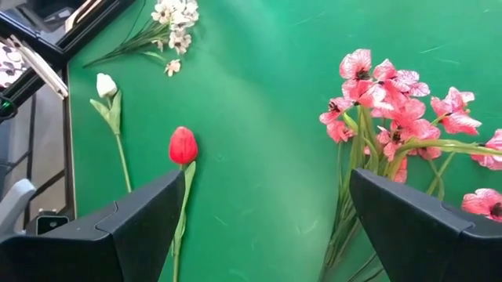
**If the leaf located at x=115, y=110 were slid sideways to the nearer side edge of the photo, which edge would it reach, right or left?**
left

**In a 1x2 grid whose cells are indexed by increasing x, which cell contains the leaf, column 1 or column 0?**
column 0

